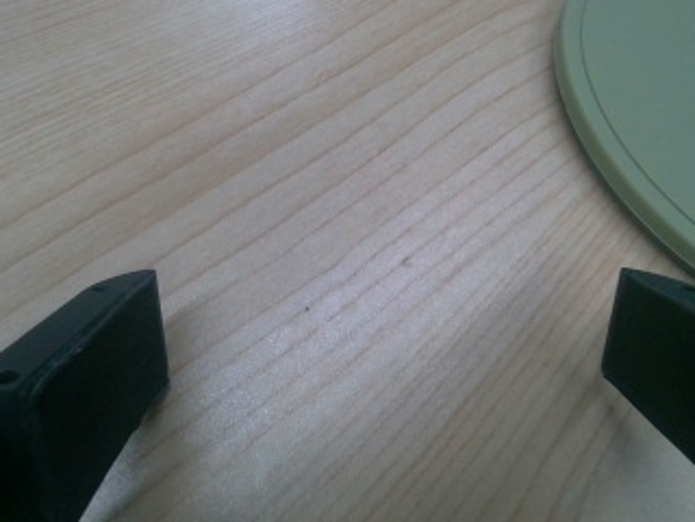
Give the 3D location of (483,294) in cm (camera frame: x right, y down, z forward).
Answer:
(3.1, 0.8, 10.9)

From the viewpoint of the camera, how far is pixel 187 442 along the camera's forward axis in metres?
0.091

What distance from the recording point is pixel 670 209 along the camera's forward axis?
0.368 feet

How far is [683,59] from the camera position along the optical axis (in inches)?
5.23

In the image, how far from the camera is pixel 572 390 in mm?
101

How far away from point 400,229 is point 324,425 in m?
0.048

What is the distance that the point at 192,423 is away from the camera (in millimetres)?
93

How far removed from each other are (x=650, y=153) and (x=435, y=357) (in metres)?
0.075

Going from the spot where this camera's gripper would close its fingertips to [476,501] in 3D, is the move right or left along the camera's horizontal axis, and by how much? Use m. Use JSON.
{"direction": "right", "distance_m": 0.018}

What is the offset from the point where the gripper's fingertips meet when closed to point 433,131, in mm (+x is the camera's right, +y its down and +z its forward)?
(17, -42, 14)

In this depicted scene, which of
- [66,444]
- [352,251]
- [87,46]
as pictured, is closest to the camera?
[66,444]

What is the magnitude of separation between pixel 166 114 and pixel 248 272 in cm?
5.3

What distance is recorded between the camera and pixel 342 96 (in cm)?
13.1

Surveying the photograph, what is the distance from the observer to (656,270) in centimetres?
11.5

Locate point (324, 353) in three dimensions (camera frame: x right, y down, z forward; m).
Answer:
(-0.005, 0.020, 0.100)

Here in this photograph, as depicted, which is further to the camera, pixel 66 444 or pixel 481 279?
pixel 481 279

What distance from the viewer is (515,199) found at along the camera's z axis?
12.1 cm

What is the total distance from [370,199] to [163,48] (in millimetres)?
77

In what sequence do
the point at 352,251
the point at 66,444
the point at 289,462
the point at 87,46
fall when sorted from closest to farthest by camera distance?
the point at 66,444 < the point at 289,462 < the point at 352,251 < the point at 87,46

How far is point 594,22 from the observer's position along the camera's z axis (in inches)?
5.41

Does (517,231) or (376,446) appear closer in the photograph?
(376,446)

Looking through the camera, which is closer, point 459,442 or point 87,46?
point 459,442

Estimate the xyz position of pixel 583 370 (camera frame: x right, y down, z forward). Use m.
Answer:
(0.051, 0.024, 0.103)

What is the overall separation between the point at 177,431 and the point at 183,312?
2.5cm

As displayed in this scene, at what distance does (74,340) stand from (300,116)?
8.6 centimetres

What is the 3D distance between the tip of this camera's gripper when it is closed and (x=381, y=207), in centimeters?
2.1

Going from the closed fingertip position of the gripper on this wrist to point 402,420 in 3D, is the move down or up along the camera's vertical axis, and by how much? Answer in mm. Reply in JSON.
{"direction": "down", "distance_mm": 25}
